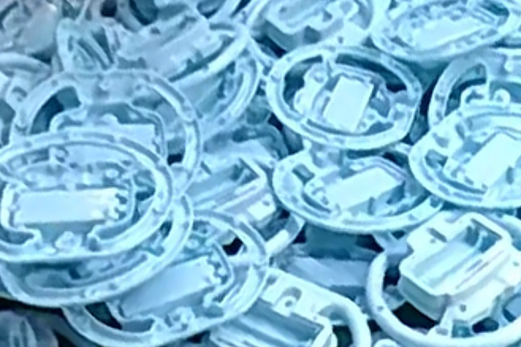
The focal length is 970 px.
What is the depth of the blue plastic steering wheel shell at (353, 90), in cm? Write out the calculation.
Edge pixels: (264, 92), (422, 92)
True span ≈ 10.8 cm
Apparent span = 422 − 264 = 158 px
Distance from the camera = focal length × true span / apparent span = 970 × 10.8 / 158 = 66.3 cm
